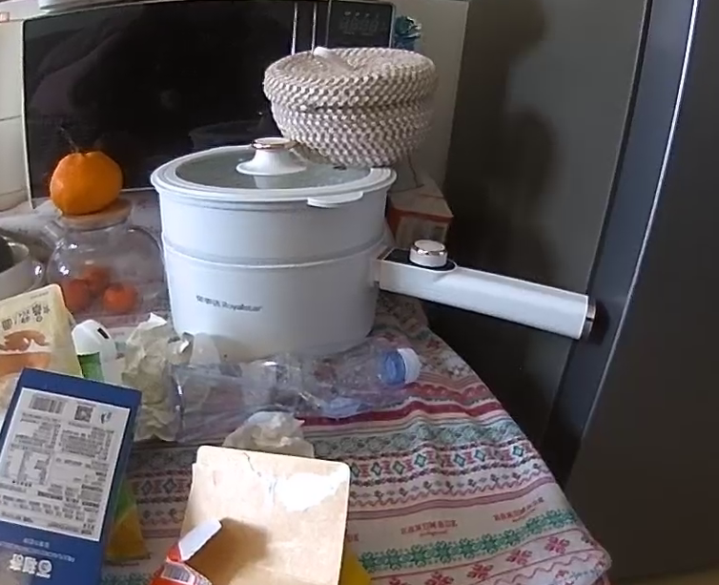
Query: Camera-to-point at 544,481 range?
Result: about 41.4cm
Query: Camera-to-point at 564,272 range?
Result: about 60.2cm
Query: Camera-to-point at 191,52 range?
Result: about 63.9cm
Query: Camera-to-point at 540,61 range?
Result: about 65.9cm
Query: Camera-to-point at 306,551 range?
Result: about 29.3cm
Query: Camera-to-point at 620,583 range?
Result: about 67.3cm
